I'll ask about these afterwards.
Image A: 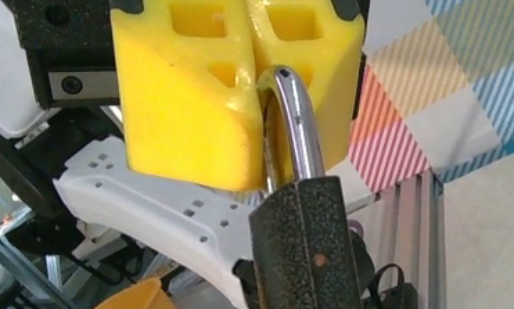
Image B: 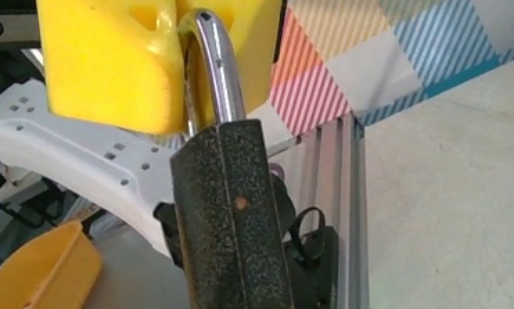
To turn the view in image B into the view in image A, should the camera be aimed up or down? up
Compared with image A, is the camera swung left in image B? no
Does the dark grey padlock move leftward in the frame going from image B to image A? no
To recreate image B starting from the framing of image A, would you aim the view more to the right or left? right
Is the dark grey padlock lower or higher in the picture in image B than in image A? higher
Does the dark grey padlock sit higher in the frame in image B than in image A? yes
